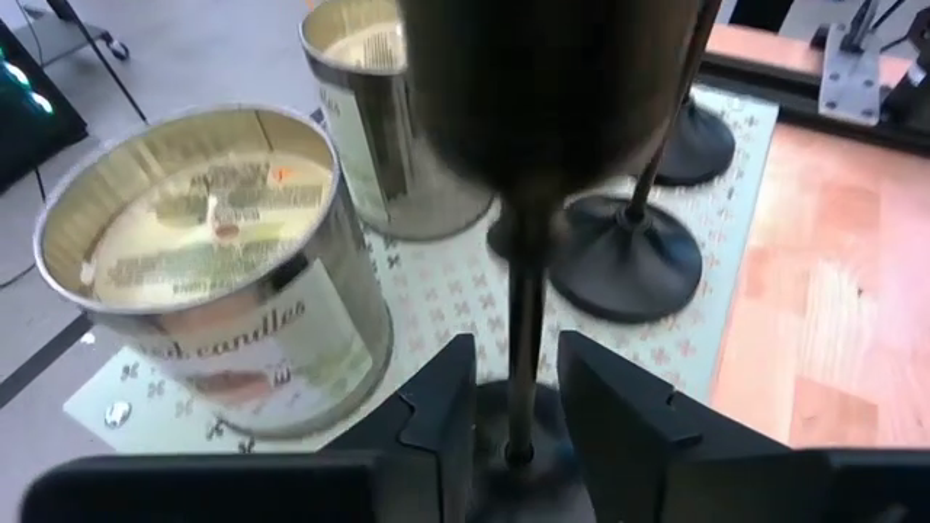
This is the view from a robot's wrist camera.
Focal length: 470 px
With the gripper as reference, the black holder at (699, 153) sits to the right.
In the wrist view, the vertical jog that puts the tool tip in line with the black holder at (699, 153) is three centimetres up.
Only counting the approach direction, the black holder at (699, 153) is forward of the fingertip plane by twelve centimetres.
